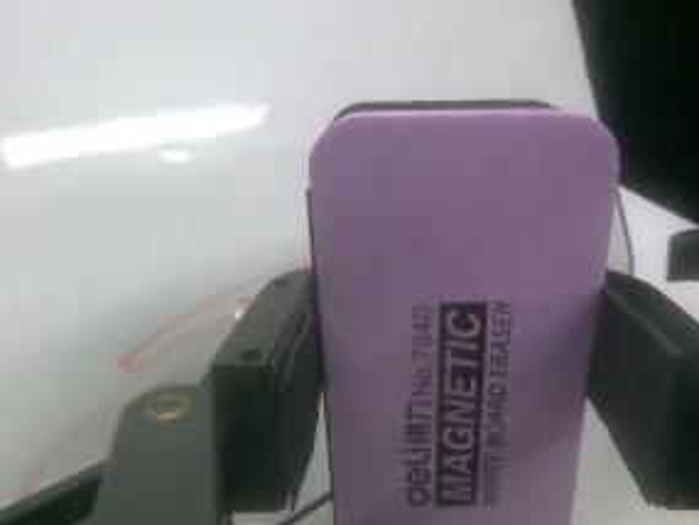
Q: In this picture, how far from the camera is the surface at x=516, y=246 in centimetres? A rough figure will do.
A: 8
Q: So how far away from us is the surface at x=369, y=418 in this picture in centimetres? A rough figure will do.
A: 9
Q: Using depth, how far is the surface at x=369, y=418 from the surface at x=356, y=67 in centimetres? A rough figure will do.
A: 17
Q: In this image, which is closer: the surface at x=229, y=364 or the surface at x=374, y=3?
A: surface at x=229, y=364
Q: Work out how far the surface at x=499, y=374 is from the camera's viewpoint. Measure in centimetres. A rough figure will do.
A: 8
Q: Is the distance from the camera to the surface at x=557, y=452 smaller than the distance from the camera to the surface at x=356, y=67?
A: yes
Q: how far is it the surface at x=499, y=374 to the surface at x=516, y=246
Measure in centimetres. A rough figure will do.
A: 2
